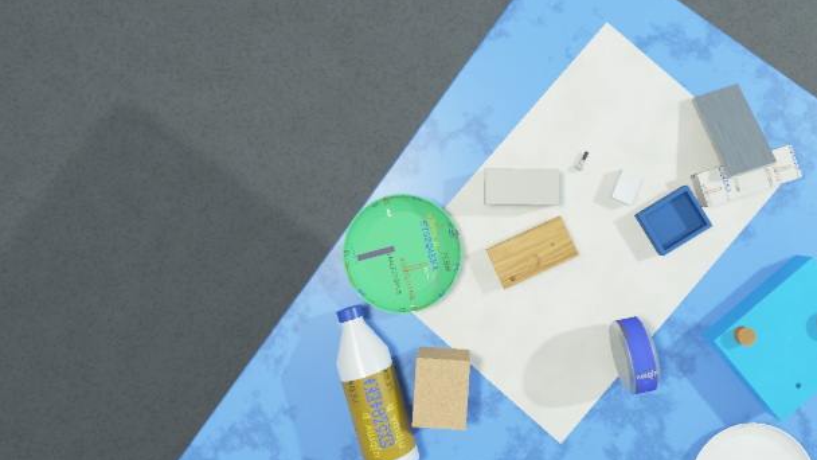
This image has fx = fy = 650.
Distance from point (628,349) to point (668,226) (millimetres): 170
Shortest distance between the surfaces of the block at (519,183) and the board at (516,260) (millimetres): 14
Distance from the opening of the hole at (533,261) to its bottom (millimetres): 3
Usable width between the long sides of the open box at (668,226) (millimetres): 48
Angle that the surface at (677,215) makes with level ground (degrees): 0
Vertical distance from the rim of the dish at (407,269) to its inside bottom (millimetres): 20
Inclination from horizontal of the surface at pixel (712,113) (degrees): 16
